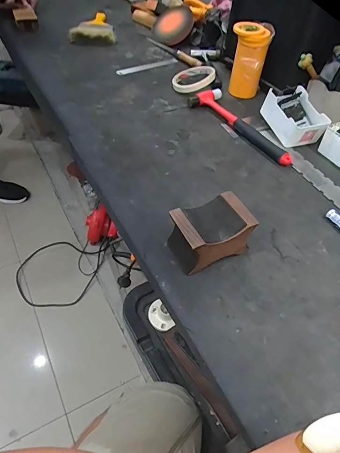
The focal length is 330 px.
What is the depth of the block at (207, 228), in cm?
41.6
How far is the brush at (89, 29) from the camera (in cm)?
86.7
